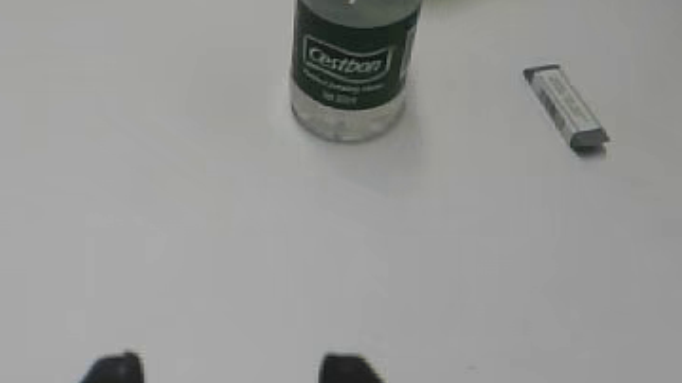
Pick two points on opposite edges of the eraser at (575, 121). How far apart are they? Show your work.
Real span ≈ 5.7 cm
Edge pixels: (539, 67), (597, 155)
Span in pixels = √((597 - 539)² + (155 - 67)²) = 105 px
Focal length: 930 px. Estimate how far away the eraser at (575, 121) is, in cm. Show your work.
Distance = focal length × real span / span in pixels = 930 × 5.7 / 105 = 50.5 cm
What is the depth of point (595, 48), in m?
0.520
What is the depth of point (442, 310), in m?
0.408
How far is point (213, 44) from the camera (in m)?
0.526
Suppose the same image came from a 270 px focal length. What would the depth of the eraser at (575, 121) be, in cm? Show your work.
Distance = focal length × real span / span in pixels = 270 × 5.7 / 105 = 14.7 cm
